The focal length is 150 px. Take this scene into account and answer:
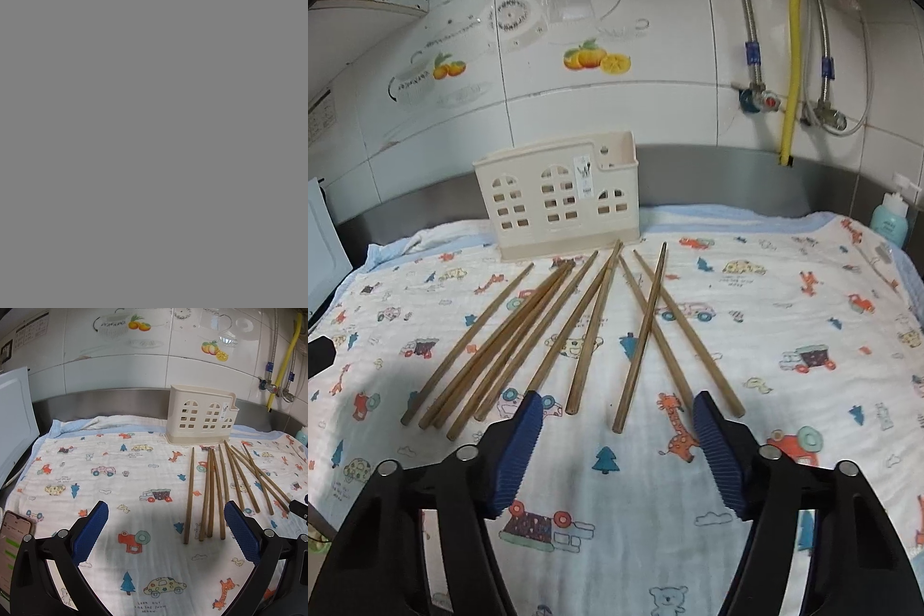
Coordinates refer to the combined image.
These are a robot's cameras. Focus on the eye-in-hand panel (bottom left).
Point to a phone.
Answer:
[11, 547]

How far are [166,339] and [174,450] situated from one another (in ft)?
1.088

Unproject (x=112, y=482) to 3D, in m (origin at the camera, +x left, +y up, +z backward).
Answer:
(0.076, -0.038, -0.260)

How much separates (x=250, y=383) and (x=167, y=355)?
32.5 centimetres

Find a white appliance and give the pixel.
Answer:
(2,426)

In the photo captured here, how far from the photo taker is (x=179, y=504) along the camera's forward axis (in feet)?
0.756

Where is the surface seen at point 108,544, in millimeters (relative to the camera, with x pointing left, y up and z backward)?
(65, -113, -170)

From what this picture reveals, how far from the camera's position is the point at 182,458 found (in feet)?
1.060

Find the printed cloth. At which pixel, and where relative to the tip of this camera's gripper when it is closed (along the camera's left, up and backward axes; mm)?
(108, 474), offset (100, 10, -145)

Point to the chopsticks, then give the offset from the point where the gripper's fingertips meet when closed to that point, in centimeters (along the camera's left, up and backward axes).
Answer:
(213, 490), offset (-9.6, -1.9, -11.9)

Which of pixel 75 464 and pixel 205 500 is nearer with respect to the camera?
pixel 205 500

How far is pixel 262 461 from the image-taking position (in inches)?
13.09

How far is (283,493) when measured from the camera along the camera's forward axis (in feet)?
0.762

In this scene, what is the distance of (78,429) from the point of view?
407 mm

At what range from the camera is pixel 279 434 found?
1.486ft

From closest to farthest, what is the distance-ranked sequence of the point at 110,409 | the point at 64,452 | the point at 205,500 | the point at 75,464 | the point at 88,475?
the point at 205,500
the point at 88,475
the point at 75,464
the point at 64,452
the point at 110,409

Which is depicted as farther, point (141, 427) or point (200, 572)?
point (141, 427)

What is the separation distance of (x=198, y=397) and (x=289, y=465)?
1.243 feet

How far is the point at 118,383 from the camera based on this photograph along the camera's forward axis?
0.393 meters

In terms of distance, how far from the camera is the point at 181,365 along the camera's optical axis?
371 mm

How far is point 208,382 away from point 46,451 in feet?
1.757
